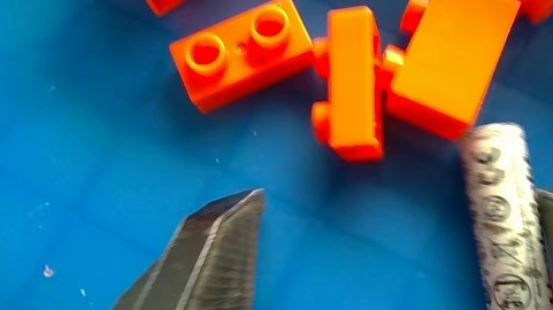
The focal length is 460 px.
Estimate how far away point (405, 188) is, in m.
0.11
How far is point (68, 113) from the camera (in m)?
0.12
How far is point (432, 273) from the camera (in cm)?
10.9
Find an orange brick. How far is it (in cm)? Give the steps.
Location: (452, 57)
Edge pixels: (412, 40), (492, 74)
Size in pixels = √((492 − 412)² + (74 − 40)²) = 87 px
Actual size ≈ 2.0 cm
Depth = focal length × actual size / size in pixels = 460 × 2.0 / 87 = 10.6 cm
